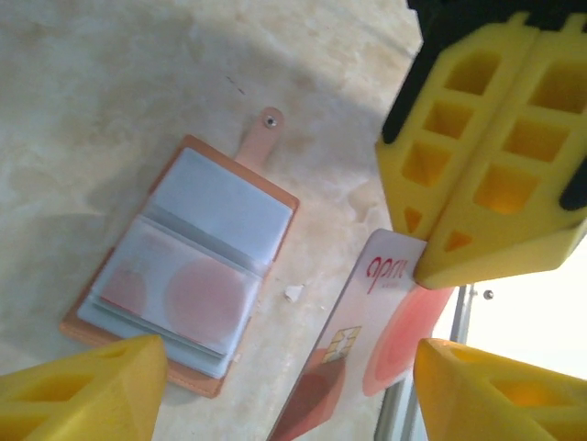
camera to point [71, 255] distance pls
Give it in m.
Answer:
Point [71, 255] sits about 0.224 m away.
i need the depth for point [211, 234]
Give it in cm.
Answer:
Roughly 25.5 cm from the viewpoint.
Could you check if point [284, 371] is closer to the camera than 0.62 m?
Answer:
Yes
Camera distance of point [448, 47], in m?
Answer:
Close to 0.090 m.
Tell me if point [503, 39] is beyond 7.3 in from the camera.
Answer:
No
